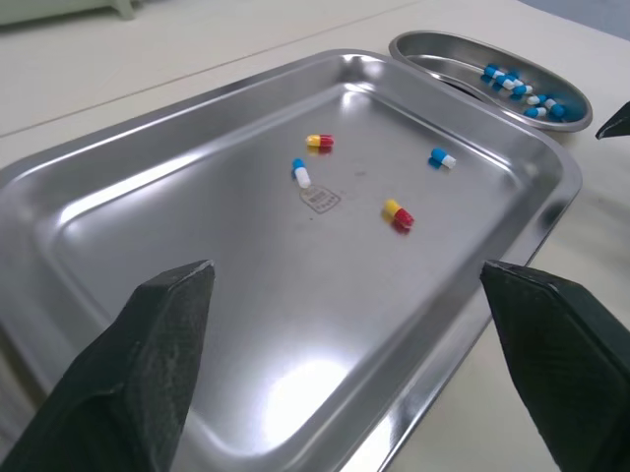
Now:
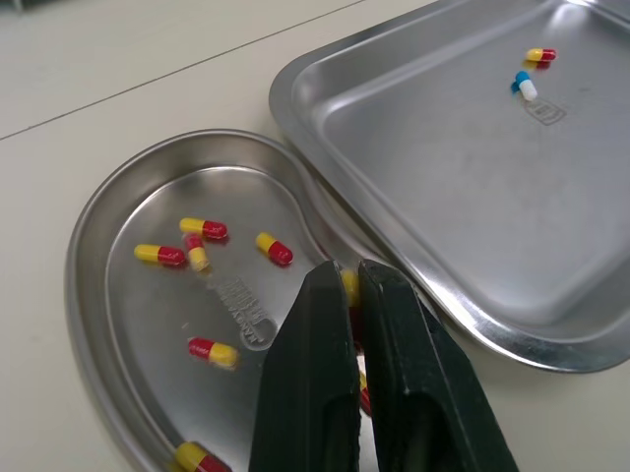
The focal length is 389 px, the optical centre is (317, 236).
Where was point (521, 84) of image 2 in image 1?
[296, 171]
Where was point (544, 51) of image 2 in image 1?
[322, 136]
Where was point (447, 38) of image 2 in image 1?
[224, 127]
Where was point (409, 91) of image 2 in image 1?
[174, 187]
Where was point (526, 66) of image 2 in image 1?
[309, 151]
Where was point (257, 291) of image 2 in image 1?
out of view
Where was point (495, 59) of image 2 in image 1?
[277, 146]
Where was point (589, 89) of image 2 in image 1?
[365, 173]
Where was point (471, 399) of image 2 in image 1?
on the gripper
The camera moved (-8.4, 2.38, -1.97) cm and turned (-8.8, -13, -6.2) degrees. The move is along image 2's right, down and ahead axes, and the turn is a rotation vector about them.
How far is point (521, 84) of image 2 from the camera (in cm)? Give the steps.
In image 1: (296, 171)
Lens distortion: small
Without the rotation = (296, 171) rotated by (8.8, 13, 6.2) degrees = (397, 109)
Disparity in x = 397 − 521 = -124 px
Pixels from centre = 397 − 317 = 80 px
Depth = (focal length × move right − pixels from centre × move ahead) ÷ disparity = (389 × (-8.4) − 80 × (-1.97)) ÷ (-124) = (-3267.6 − (-157.6)) ÷ (-124) = -3110 ÷ (-124) = 25.1 cm
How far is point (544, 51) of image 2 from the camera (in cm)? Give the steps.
In image 1: (322, 136)
Lens distortion: small
Without the rotation = (322, 136) rotated by (8.8, 13, 6.2) degrees = (430, 71)
Disparity in x = 430 − 544 = -114 px
Pixels from centre = 430 − 317 = 113 px
Depth = (focal length × move right − pixels from centre × move ahead) ÷ disparity = (389 × (-8.4) − 113 × (-1.97)) ÷ (-114) = (-3267.6 − (-222.61)) ÷ (-114) = -3044.99 ÷ (-114) = 26.7 cm
